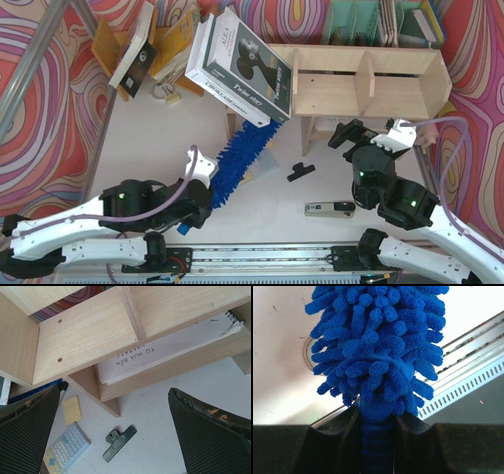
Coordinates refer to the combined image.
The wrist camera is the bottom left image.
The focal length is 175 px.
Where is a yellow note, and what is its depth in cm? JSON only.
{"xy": [71, 410], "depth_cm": 51.6}
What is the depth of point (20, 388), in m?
0.27
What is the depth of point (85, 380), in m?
0.33
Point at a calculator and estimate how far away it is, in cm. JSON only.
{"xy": [65, 447], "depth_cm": 45.4}
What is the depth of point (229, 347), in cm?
31.6
